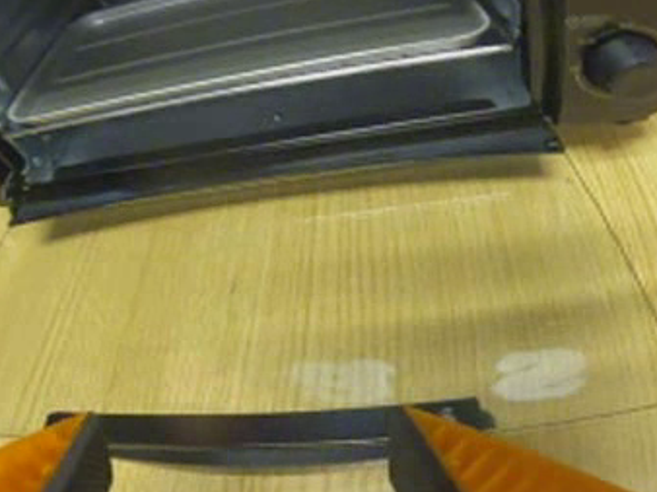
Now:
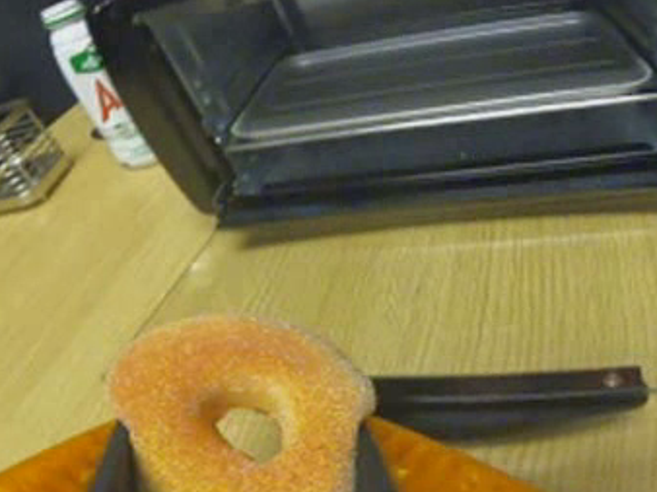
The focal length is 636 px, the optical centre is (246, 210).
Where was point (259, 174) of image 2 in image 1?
[53, 156]
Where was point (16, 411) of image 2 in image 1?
out of view
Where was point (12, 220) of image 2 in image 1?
out of view
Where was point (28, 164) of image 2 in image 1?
out of view
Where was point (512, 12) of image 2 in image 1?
out of view
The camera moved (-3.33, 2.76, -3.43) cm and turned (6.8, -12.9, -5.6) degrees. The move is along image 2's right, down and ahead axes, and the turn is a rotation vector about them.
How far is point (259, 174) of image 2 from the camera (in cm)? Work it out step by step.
In image 1: (53, 156)
Lens distortion: too large to triangulate
Estimated depth ≈ 38.6 cm
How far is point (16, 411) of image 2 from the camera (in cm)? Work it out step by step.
In image 1: out of view, so can't triangulate
Estimated depth ≈ 34.3 cm
